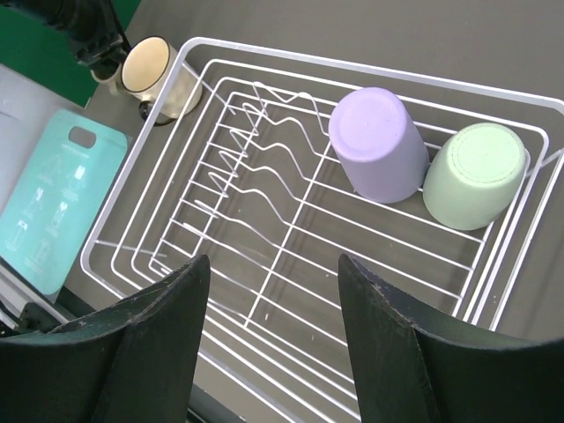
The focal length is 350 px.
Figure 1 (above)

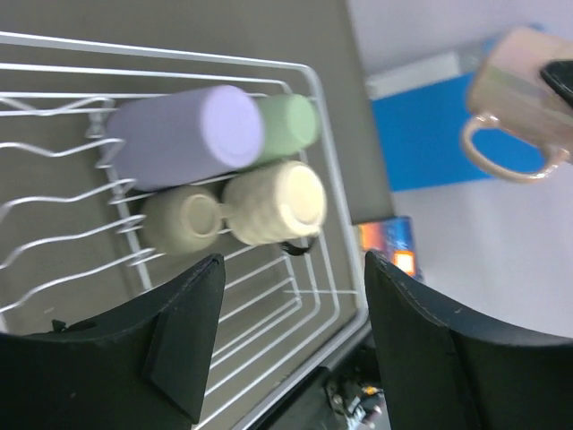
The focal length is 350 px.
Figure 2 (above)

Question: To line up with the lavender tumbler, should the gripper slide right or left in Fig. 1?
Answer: right

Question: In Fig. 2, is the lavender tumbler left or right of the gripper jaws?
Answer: left

